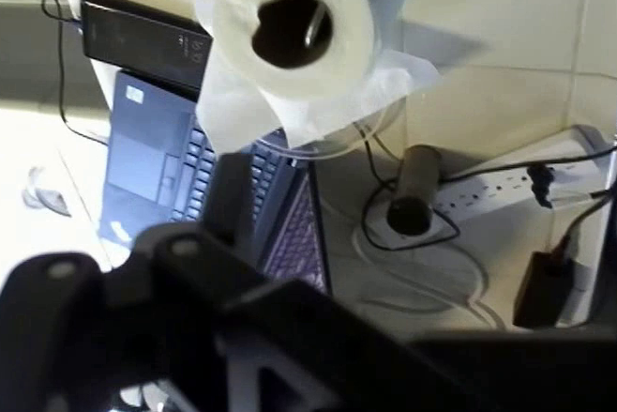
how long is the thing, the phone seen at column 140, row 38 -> 14.0 cm
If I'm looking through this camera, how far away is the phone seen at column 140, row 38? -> 72.3 cm
